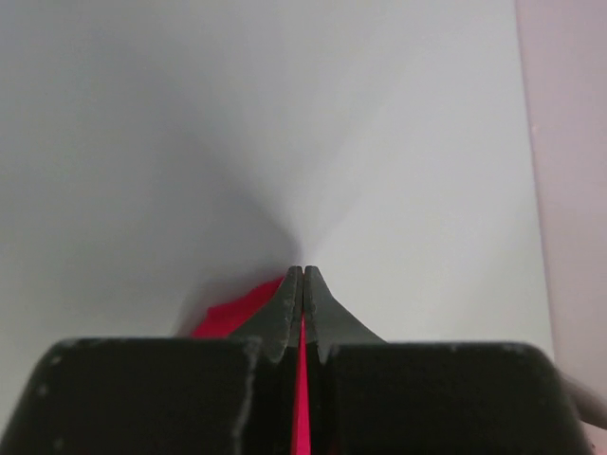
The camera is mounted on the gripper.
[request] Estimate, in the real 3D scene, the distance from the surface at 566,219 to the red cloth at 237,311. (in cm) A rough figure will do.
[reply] 29 centimetres or so.
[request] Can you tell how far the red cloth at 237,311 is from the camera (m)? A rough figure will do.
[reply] About 0.14 metres from the camera.
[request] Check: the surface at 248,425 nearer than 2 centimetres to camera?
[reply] No
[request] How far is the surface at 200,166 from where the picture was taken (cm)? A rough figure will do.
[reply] It's about 11 centimetres away.
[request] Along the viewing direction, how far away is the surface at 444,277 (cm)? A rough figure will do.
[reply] Roughly 24 centimetres from the viewpoint.
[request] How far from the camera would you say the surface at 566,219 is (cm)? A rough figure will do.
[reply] It's roughly 30 centimetres from the lens.
